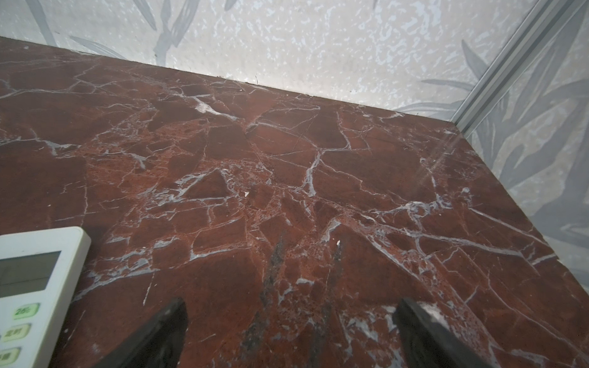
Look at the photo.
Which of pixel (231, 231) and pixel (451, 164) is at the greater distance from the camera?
pixel (451, 164)
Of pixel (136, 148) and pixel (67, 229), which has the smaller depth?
pixel (67, 229)
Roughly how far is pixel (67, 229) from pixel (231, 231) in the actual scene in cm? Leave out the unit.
11.6
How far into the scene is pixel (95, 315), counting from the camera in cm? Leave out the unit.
13.3
